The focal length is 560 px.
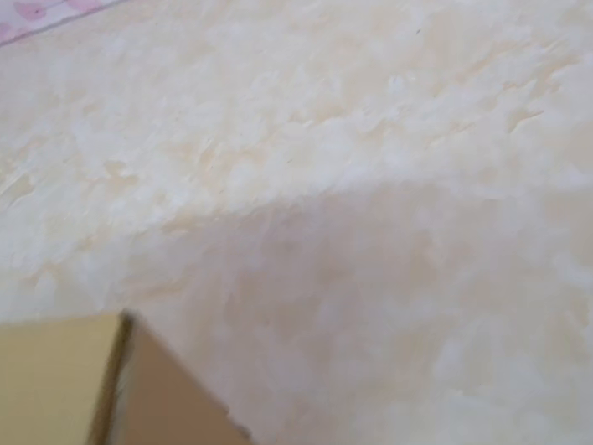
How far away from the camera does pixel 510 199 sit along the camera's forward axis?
0.35m

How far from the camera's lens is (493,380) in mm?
310

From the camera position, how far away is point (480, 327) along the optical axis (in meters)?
0.33

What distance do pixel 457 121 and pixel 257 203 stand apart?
159 millimetres

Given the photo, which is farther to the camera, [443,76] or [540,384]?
[443,76]

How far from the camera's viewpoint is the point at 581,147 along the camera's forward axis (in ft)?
1.14

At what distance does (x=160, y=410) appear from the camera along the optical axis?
168 mm

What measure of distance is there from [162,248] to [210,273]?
0.175ft

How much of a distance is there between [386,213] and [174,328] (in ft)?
0.56

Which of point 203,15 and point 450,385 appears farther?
point 203,15

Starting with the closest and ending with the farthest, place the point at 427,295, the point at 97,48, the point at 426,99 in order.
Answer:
1. the point at 427,295
2. the point at 426,99
3. the point at 97,48

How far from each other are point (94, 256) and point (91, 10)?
1.128 feet

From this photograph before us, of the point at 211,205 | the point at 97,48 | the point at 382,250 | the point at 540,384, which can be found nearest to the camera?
the point at 540,384

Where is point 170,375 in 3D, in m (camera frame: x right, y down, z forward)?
(-0.038, 0.043, 0.176)

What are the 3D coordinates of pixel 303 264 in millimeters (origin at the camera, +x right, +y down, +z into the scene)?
(6, 27, 393)

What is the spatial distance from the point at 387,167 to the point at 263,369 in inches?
6.11

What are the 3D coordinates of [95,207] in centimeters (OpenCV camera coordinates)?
(-17.5, -1.3, 50.5)

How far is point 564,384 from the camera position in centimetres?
29.4

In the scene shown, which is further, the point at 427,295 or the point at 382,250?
the point at 382,250

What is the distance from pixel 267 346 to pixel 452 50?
0.814ft

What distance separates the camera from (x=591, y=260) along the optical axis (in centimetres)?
31.6

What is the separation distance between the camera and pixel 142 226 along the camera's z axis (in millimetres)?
472

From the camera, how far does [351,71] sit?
45.5cm
